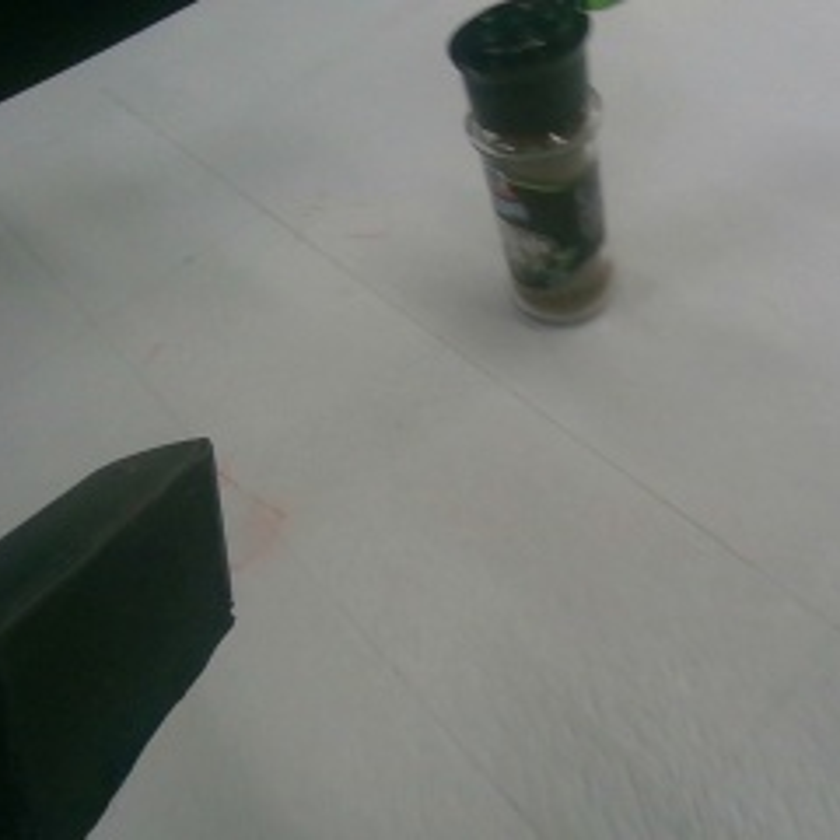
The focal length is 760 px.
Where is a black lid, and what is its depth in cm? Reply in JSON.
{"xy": [519, 43], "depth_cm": 20.8}
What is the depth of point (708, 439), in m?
0.25
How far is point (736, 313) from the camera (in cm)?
27.8
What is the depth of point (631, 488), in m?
0.24
